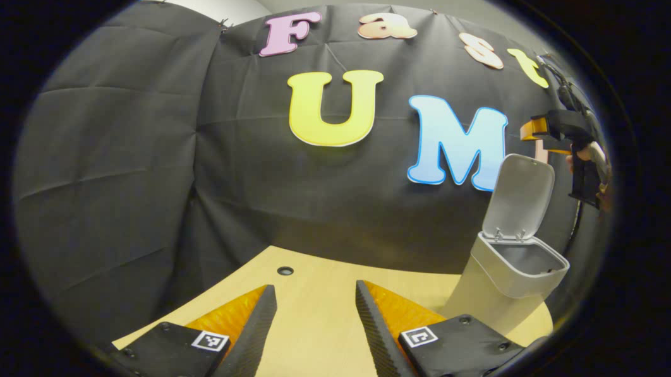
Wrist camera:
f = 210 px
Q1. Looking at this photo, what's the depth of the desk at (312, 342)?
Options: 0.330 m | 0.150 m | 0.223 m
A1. 0.330 m

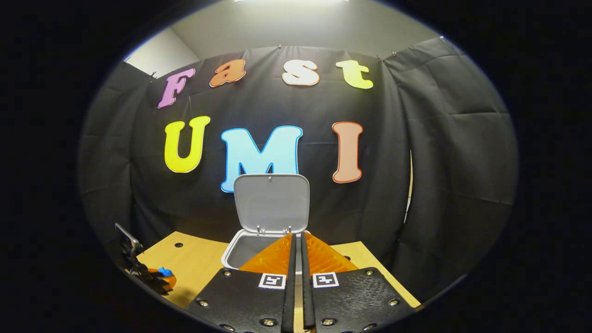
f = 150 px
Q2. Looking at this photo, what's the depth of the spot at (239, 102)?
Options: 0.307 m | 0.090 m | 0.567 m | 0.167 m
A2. 0.567 m

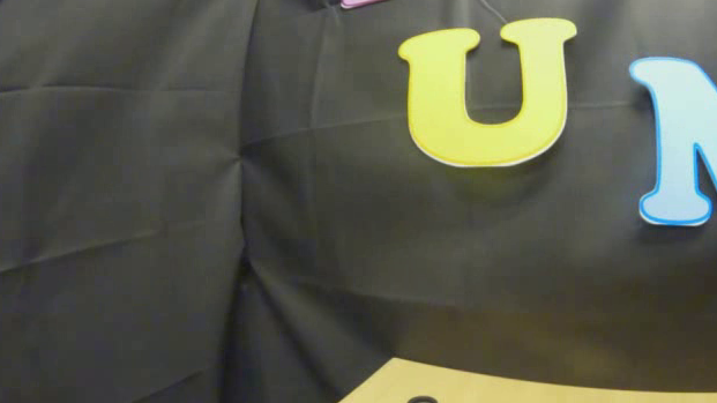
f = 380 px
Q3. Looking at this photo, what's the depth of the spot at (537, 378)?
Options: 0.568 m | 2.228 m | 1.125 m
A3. 0.568 m

